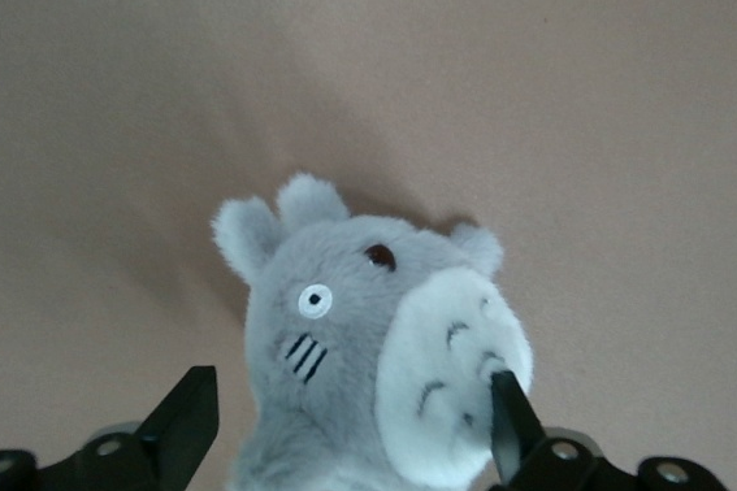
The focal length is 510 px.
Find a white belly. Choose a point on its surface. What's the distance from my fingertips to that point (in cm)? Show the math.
Where the fingertips would meet: at (350, 401), depth ≈ 16.4 cm
White belly: at (428, 368), depth ≈ 14.0 cm
Forward = object depth - fingertip depth = 14.0 - 16.4 = -2.4 cm
Right of the fingertips ≈ 2.3 cm
Down from the fingertips ≈ -1.9 cm
Total distance = √(forward² + right² + down²) = √((-2.4)² + 2.3² + (-1.9)²) = 3.8 cm
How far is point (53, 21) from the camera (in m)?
0.166
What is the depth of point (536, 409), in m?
0.207
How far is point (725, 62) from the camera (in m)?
0.191
